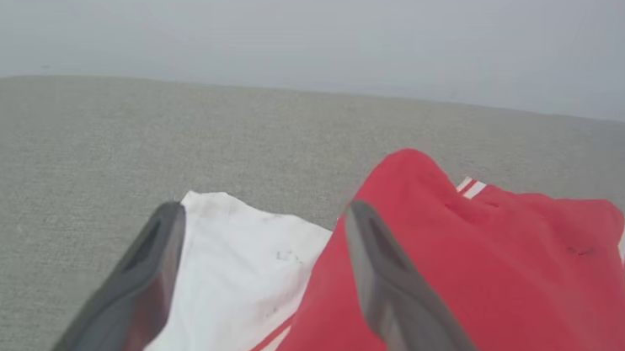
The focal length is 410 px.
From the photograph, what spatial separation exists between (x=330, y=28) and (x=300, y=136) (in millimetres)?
281

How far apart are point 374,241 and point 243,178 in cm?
23.5

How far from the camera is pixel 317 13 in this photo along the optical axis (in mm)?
580

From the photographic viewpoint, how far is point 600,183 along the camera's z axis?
37.4 centimetres

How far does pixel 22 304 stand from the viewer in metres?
0.210

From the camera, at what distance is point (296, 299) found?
0.233 metres

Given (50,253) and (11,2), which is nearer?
(50,253)

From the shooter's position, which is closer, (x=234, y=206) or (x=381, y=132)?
(x=234, y=206)

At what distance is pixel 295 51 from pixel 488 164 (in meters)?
0.343

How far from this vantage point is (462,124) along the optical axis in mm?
436

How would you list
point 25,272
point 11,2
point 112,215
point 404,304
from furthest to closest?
point 11,2
point 112,215
point 25,272
point 404,304

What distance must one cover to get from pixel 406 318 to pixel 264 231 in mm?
200

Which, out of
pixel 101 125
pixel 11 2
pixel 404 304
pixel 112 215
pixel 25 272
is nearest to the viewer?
pixel 404 304

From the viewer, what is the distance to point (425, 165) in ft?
0.910

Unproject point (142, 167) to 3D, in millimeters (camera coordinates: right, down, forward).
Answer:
(-133, -7, 312)

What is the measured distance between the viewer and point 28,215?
0.259 meters

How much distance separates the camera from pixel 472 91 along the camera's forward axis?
66.4 cm

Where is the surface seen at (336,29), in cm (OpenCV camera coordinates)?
(3.2, -20.8, 59.4)

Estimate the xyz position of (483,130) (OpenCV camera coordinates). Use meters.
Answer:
(0.170, -0.045, 0.428)

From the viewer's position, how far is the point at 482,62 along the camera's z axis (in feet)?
2.095

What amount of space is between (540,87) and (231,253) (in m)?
0.608

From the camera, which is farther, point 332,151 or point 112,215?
point 332,151

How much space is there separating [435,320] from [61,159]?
327 millimetres
